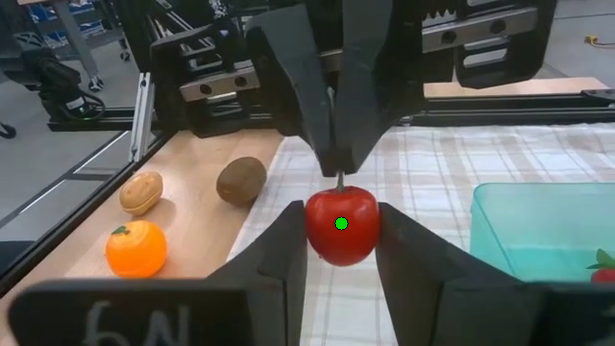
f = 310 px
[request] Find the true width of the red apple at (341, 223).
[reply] 2.3cm
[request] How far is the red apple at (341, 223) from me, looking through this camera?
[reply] 8.9cm
